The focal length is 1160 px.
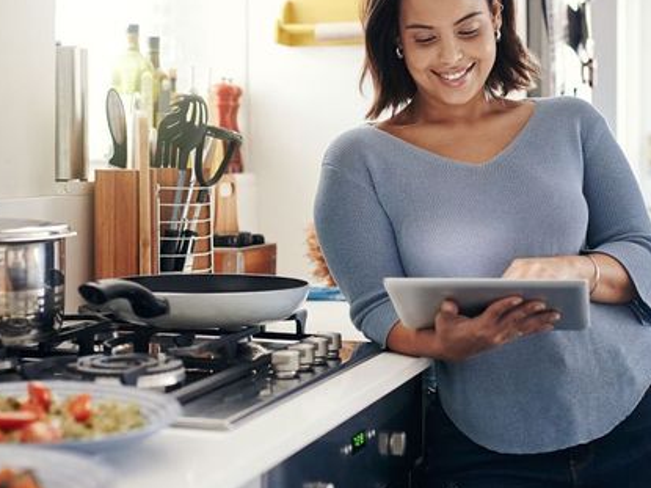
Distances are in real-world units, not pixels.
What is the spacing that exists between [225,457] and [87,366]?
0.38 meters

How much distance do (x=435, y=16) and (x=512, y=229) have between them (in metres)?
0.34

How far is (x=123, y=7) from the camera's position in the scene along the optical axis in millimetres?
2871

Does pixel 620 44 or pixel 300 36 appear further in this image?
pixel 620 44

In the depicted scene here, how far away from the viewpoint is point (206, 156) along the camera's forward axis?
9.09ft

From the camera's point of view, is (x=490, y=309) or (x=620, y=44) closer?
(x=490, y=309)

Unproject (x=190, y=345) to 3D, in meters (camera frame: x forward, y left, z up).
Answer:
(1.56, 0.18, -0.14)

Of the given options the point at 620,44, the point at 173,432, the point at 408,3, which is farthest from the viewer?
the point at 620,44

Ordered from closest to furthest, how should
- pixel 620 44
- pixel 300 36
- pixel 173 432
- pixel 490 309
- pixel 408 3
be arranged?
1. pixel 173 432
2. pixel 490 309
3. pixel 408 3
4. pixel 300 36
5. pixel 620 44

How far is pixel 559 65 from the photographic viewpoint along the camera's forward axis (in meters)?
2.95

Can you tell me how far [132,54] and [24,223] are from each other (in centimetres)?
109

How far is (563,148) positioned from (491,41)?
7.7 inches

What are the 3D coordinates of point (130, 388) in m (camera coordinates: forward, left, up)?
(1.17, 0.20, -0.15)

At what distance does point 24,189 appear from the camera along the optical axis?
197cm

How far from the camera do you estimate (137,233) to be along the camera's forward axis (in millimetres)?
2132

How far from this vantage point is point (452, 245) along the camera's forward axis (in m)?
1.67

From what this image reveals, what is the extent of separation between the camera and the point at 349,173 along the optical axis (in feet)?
5.56

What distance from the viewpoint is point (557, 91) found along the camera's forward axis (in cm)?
291

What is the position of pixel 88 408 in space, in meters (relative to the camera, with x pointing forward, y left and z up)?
(1.10, 0.23, -0.16)

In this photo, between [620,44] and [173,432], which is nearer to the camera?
[173,432]

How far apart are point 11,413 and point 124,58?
161 centimetres

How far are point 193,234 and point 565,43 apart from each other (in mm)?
1300

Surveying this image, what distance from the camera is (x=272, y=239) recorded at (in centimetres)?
329
